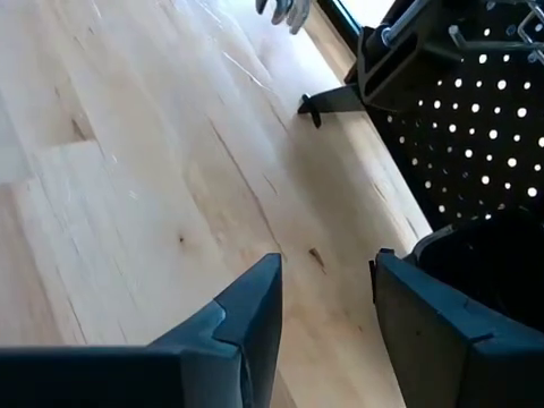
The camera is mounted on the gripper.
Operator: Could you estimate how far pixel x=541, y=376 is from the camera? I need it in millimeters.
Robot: The camera is 40 mm from pixel x=541, y=376.
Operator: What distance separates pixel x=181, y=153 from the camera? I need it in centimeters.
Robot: Estimated at 28.7 cm.
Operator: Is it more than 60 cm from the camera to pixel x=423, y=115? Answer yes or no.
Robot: no
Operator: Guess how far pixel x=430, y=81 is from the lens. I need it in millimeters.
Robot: 196 mm, roughly.
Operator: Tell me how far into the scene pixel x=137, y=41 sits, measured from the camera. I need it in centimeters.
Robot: Roughly 32.2 cm.
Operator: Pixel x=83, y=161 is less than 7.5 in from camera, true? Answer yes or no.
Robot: no
